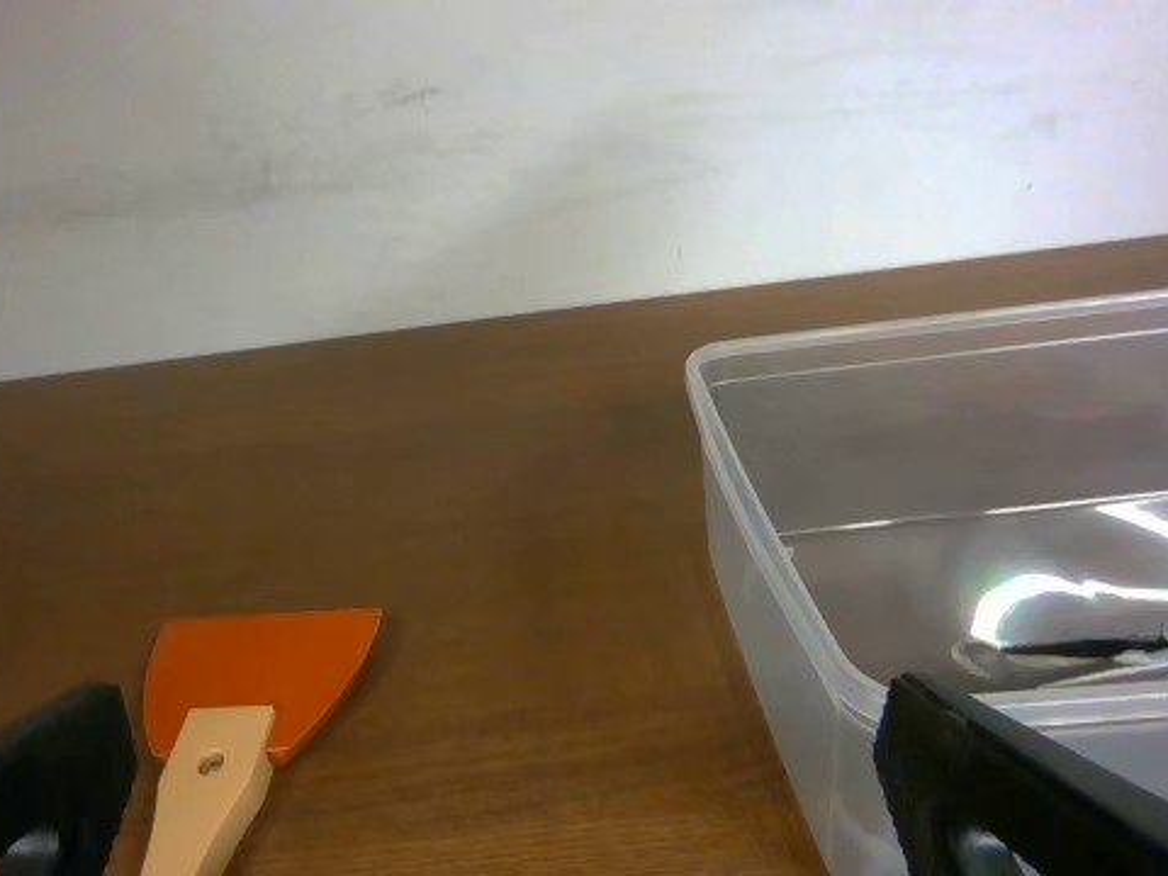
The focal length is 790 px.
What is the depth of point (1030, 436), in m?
0.341
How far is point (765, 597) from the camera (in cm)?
23.6
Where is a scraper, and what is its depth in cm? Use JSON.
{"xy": [251, 672], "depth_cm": 31.3}
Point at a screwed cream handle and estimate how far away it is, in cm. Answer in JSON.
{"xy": [212, 782], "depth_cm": 27.0}
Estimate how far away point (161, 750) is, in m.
0.287
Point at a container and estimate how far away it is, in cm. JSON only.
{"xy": [998, 473], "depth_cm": 35.1}
